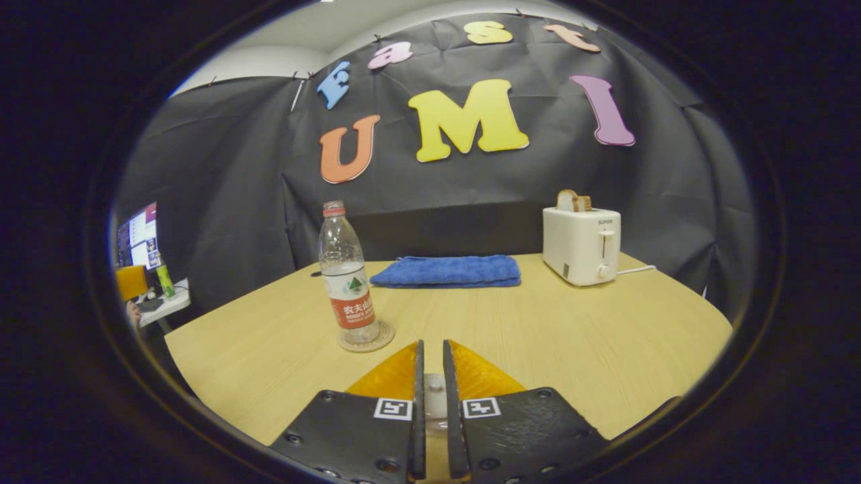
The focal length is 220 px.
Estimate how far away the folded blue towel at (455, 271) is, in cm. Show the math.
Actual span ≈ 35.8 cm
Edge pixels: (378, 273), (520, 271)
Span in pixels = √((520 - 378)² + (273 - 271)²) = 142 px
Distance from the camera = focal length · actual span / span in pixels = 220 · 35.8 / 142 = 55.5 cm
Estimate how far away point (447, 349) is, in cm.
12.5
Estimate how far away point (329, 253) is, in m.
0.26
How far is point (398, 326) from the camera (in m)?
0.36
